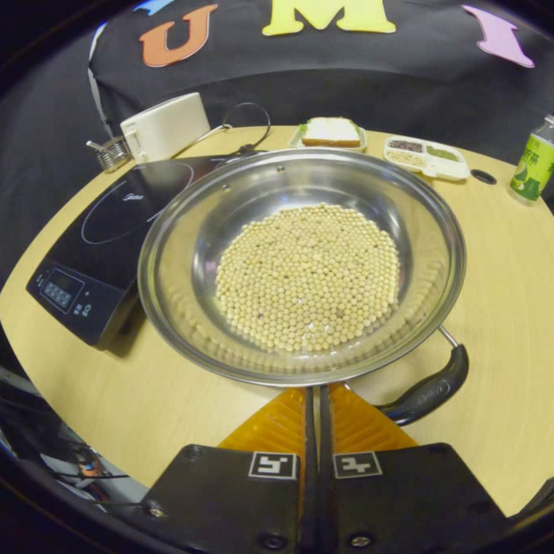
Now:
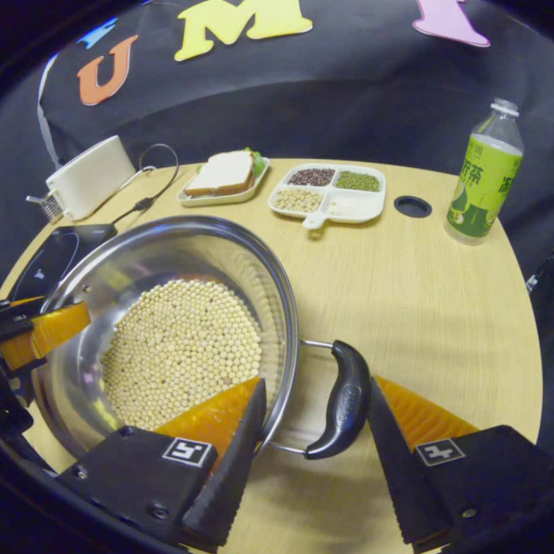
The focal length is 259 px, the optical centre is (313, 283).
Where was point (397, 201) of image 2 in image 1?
[472, 172]
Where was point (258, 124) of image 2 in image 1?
[341, 101]
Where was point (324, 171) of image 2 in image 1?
[414, 143]
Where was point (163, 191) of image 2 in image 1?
[260, 143]
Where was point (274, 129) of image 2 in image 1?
[356, 107]
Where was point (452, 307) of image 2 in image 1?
[526, 239]
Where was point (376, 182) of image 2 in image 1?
[455, 156]
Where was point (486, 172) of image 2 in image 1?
[541, 158]
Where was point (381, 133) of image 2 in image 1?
[445, 122]
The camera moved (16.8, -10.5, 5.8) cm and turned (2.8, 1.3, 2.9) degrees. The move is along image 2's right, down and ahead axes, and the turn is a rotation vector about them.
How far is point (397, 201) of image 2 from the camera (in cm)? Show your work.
In image 1: (472, 172)
Lens distortion: too large to triangulate
Depth ≈ 35.7 cm
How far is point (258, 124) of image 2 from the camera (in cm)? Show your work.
In image 1: (341, 101)
Lens distortion: too large to triangulate
Depth ≈ 50.6 cm
